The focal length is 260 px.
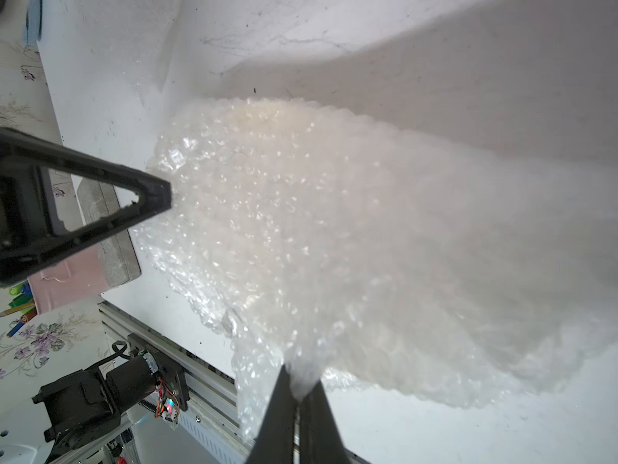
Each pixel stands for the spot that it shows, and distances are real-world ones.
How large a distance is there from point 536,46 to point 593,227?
0.067 meters

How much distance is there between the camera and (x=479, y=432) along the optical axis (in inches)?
5.81

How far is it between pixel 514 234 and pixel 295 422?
0.109m

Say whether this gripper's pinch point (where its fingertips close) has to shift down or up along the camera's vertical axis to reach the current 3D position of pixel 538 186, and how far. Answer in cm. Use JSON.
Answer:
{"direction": "up", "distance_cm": 6.7}

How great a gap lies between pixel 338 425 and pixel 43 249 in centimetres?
22.2

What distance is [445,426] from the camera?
0.158 metres

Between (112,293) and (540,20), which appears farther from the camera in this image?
(112,293)

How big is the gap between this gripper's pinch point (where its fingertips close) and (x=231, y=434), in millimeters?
307

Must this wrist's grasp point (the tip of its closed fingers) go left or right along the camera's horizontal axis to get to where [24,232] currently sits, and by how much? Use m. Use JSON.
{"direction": "left", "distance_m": 0.125}

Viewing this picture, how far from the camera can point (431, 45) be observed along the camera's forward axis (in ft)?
0.393

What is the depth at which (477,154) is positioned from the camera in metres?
0.118

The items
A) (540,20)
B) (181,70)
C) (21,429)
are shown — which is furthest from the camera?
(21,429)

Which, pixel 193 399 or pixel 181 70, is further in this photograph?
pixel 193 399

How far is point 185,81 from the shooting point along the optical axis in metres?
0.224

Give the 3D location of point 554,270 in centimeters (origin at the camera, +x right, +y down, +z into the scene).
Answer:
(9.8, 1.5, 11.1)

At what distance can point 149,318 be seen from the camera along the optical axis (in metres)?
0.407

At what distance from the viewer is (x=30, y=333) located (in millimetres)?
525

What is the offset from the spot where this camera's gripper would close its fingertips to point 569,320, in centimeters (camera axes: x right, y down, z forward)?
(11.1, -1.6, 1.8)

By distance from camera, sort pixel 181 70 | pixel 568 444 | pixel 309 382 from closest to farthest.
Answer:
pixel 309 382 → pixel 568 444 → pixel 181 70

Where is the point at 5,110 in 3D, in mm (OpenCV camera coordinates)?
(-613, -228, 486)

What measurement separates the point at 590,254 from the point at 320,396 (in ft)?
0.376

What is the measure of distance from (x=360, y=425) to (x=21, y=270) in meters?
0.222

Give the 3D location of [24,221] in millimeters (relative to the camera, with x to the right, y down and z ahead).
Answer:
(-130, -5, 111)

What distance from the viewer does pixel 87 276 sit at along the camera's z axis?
1.367 ft

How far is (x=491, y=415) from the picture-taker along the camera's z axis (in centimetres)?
14.1

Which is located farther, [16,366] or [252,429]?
[16,366]

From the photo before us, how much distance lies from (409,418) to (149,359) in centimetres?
40.9
